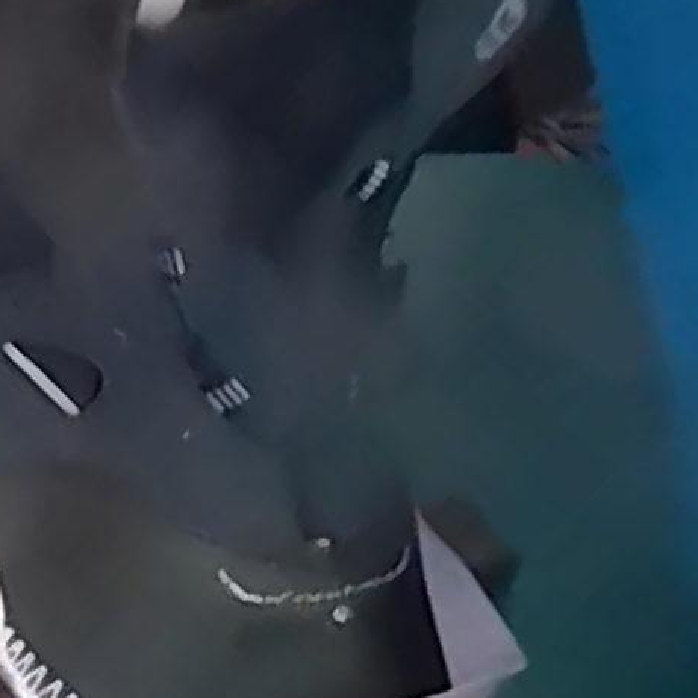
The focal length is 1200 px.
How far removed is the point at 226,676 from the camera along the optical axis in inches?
10.91

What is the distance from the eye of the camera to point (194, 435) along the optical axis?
0.281 metres

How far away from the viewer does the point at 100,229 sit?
265 millimetres

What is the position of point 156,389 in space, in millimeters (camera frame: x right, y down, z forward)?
(-45, 9, 277)

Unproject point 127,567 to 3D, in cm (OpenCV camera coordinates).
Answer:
(-5.0, 4.8, 27.5)

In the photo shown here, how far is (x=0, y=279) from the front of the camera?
0.900ft

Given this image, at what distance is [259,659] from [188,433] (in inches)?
2.07

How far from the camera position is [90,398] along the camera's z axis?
0.915 ft

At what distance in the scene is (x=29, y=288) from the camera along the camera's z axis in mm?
273

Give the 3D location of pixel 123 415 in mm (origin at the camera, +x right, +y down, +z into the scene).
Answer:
(-53, 15, 279)

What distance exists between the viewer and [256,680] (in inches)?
11.06

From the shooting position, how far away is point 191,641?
0.274 metres

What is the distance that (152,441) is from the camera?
0.918 ft
